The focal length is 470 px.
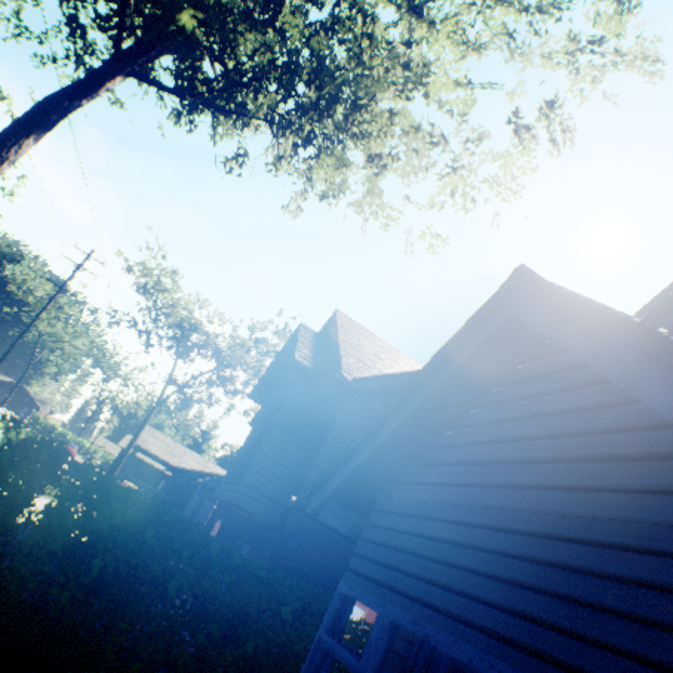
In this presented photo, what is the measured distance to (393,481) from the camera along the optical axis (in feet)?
17.1

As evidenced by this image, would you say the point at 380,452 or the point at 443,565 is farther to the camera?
the point at 380,452

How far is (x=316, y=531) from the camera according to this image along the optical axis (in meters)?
11.2

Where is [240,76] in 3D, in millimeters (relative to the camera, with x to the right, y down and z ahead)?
(-2719, -7240, 13270)

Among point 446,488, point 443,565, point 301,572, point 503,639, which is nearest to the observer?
point 503,639

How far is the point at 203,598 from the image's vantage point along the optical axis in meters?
6.93

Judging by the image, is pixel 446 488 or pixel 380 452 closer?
pixel 446 488

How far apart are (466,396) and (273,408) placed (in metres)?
10.9

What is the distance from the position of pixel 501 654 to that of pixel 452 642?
43cm

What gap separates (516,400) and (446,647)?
1.98 m

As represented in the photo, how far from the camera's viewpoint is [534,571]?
3.02m

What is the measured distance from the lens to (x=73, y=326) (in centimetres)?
7264

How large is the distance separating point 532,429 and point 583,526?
0.97m

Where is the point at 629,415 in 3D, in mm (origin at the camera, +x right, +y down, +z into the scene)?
(1807, 505, 3114)

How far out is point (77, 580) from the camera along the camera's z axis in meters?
6.38

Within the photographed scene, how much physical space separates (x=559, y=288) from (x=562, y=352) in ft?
2.68

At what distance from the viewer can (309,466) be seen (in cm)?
1198

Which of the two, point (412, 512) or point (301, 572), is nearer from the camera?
point (412, 512)

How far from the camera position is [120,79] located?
955 centimetres

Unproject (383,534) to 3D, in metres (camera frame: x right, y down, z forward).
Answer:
(0.45, 2.00, 4.76)

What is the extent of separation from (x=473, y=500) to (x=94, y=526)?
5630mm

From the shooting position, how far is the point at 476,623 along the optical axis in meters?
3.15

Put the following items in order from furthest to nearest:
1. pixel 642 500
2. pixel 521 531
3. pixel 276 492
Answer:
pixel 276 492 → pixel 521 531 → pixel 642 500
